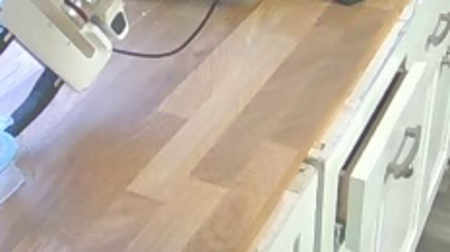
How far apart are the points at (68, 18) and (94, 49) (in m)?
0.065
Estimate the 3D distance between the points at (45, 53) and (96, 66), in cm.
8.7
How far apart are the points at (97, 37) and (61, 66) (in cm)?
5.8
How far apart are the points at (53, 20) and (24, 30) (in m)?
0.041
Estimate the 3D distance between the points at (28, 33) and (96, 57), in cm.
11.8
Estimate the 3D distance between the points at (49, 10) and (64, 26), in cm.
3.4
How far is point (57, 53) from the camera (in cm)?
88.7
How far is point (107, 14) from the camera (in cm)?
89.7
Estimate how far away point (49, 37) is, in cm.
87.1
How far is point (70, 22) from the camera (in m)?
0.891
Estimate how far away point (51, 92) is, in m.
0.910
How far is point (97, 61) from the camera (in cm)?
94.1
